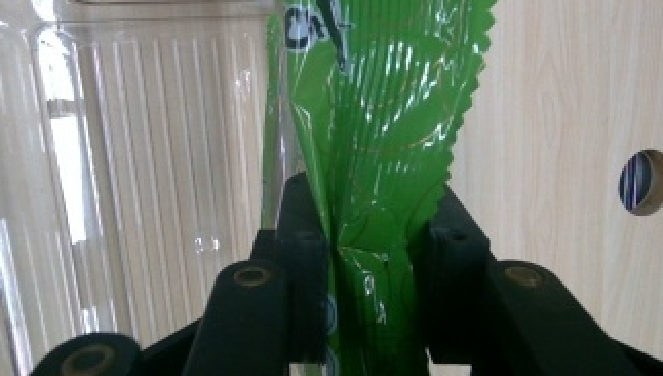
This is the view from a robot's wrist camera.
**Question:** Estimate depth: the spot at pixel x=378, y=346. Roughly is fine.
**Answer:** 3 inches

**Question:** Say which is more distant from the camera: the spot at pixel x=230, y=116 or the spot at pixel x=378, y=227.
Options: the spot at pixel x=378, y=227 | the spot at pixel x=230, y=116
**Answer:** the spot at pixel x=230, y=116

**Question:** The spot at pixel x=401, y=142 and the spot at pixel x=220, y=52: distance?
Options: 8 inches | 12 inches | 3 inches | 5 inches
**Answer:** 8 inches

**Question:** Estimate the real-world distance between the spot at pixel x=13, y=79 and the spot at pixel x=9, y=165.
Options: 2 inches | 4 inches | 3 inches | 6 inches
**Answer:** 2 inches

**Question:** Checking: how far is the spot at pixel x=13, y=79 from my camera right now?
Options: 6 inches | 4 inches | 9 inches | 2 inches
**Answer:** 9 inches

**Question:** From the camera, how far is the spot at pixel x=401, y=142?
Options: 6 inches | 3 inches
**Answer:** 3 inches

